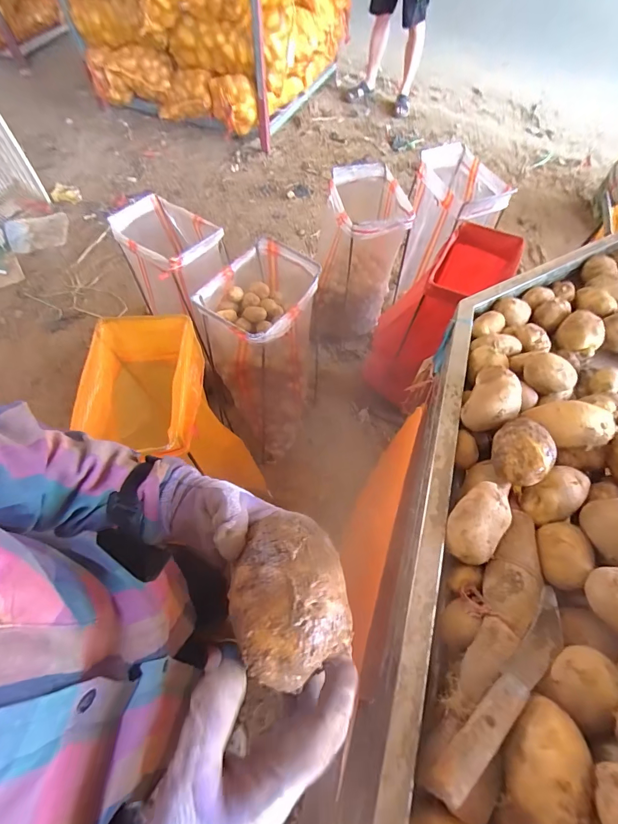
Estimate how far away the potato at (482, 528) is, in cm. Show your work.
Endpoints: (508, 484), (463, 563)
Actual size ≈ 10.0 cm
Size in the image = sqrt((508 - 463)^2 + (563 - 484)^2) = 91 px
Focal length ≈ 370 px
Depth = focal length * actual size / size in the image = 370 * 10.0 / 91 = 40.7 cm
